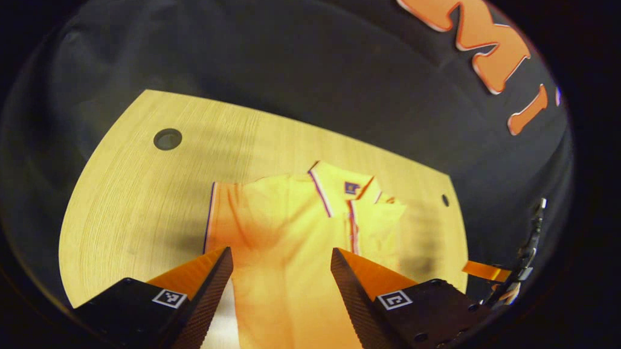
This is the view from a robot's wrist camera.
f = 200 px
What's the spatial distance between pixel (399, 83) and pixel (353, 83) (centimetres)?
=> Looks like 10.6 cm.
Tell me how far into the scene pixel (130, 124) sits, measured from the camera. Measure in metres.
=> Looks like 0.253 m.
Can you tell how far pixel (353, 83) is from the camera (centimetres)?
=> About 34.1 cm.
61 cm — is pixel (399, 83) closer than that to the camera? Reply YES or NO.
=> YES
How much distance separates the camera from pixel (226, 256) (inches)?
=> About 4.9 in from the camera.
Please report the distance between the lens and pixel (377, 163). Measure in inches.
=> Its depth is about 19.0 in.
